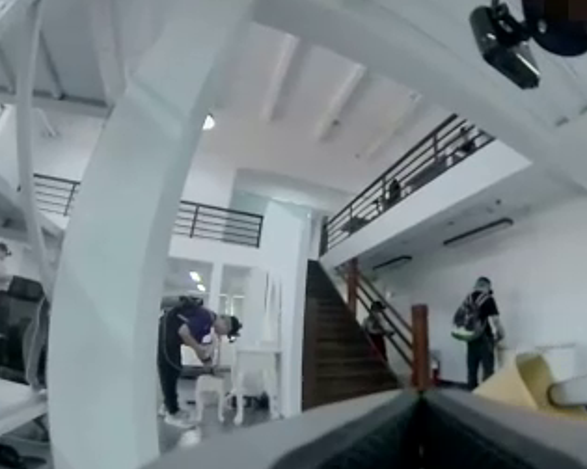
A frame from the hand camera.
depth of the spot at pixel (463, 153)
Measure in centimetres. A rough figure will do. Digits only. 328
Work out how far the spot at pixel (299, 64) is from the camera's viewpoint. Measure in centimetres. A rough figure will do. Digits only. 560
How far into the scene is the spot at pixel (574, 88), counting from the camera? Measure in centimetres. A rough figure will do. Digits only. 120
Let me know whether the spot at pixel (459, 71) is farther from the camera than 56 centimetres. yes
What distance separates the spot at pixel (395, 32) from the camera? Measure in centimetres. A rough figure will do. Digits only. 126
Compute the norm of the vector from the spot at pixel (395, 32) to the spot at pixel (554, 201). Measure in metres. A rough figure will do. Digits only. 2.98
